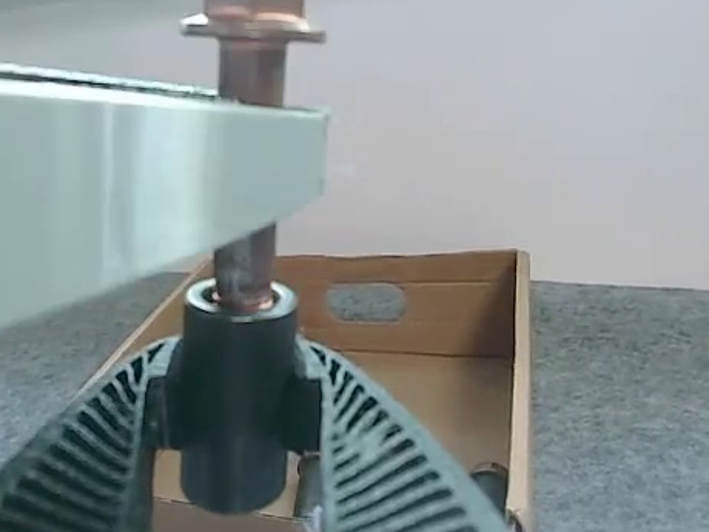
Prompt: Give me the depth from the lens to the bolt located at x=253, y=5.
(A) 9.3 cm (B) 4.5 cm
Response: A

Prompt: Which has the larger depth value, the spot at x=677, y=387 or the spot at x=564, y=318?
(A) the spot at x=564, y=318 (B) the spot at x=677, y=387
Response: A

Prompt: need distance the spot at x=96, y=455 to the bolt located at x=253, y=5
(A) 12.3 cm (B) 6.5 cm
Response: B

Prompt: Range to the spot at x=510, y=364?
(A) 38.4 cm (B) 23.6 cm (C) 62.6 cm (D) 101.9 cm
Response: A

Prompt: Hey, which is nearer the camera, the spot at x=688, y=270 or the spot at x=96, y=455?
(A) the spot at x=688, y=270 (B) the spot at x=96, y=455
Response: B

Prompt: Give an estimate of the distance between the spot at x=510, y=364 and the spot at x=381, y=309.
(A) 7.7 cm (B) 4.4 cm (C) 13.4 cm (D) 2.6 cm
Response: A

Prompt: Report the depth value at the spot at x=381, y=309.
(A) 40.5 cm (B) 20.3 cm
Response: A

